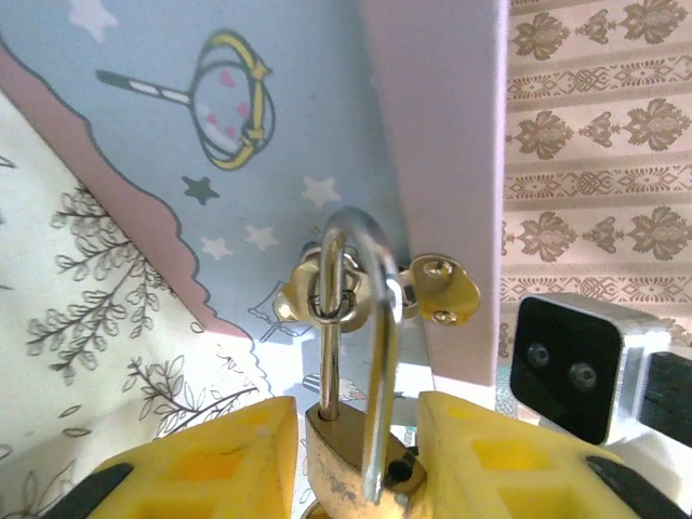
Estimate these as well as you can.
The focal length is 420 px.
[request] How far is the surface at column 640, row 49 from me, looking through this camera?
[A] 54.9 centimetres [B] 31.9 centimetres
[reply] A
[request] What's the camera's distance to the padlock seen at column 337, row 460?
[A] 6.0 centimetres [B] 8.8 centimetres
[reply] B
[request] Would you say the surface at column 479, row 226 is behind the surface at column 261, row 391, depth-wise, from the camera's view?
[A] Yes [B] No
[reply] B
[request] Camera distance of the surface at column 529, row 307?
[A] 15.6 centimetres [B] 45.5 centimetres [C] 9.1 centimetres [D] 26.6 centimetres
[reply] A
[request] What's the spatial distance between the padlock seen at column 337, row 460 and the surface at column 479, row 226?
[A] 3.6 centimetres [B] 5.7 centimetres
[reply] B
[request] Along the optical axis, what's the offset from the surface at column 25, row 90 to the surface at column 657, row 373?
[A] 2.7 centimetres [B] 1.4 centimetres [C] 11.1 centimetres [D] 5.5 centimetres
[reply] D
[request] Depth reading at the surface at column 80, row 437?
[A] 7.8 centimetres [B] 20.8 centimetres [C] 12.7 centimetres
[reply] A
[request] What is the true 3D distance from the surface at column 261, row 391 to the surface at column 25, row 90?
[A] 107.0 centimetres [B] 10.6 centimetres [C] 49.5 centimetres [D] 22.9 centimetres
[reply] B
